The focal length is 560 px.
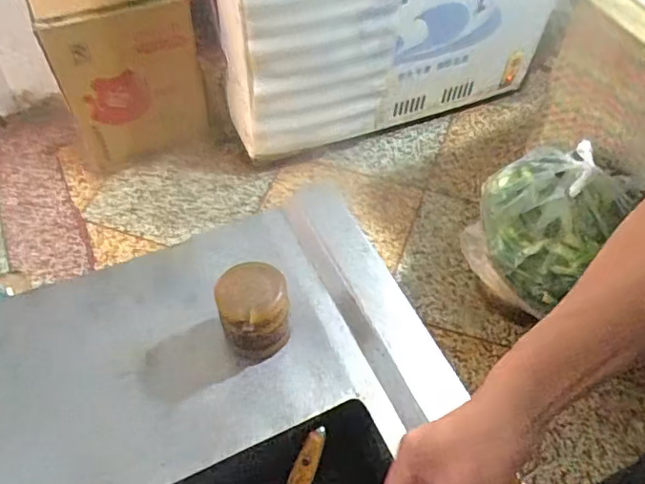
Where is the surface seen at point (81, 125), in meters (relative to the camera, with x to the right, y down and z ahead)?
(-0.693, -0.333, 1.658)

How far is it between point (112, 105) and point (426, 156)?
98.4 centimetres

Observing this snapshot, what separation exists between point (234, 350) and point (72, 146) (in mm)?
1310

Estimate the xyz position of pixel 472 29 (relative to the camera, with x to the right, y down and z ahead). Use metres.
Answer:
(0.445, -0.625, 1.682)

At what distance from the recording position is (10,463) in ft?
1.698

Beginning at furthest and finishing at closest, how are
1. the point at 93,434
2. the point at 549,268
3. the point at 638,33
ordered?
the point at 549,268 → the point at 638,33 → the point at 93,434

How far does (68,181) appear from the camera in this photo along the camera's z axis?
170.5 centimetres

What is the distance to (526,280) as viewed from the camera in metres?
1.216

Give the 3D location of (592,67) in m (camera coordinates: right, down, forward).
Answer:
(0.557, -0.358, 1.163)

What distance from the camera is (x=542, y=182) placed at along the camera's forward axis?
3.760ft

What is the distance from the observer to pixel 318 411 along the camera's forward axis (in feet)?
1.859

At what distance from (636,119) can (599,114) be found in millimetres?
84

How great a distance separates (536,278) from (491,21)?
0.869 metres

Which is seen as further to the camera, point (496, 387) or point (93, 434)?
point (93, 434)

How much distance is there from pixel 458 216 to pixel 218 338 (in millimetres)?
1251

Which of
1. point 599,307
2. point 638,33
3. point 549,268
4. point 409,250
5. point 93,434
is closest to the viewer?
point 599,307

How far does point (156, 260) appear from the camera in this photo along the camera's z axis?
0.681 m

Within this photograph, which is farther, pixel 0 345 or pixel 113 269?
pixel 113 269

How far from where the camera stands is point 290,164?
70.92 inches

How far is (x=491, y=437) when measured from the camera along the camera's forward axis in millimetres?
390

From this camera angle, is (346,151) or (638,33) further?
(346,151)

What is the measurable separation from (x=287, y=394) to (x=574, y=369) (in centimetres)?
29.0

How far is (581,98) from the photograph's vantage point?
1.208 meters
